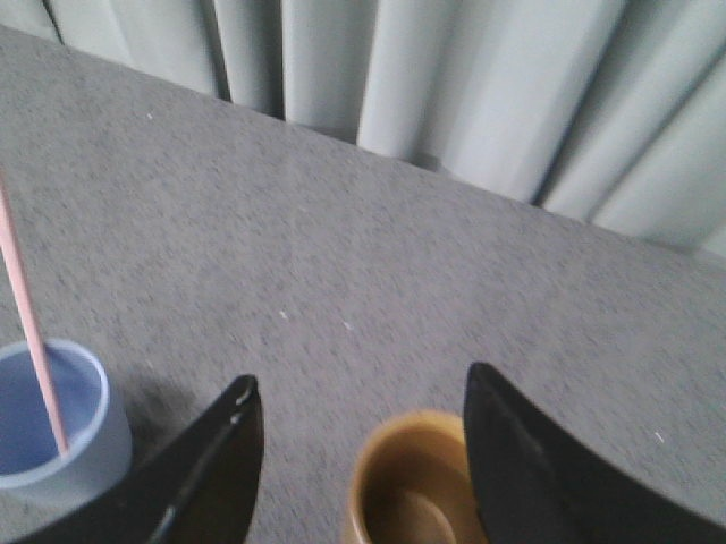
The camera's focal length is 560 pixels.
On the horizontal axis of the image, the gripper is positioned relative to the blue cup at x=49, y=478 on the right.
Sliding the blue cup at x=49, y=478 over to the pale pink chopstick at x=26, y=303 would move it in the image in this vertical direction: up.
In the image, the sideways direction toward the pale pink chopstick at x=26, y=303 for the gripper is left.
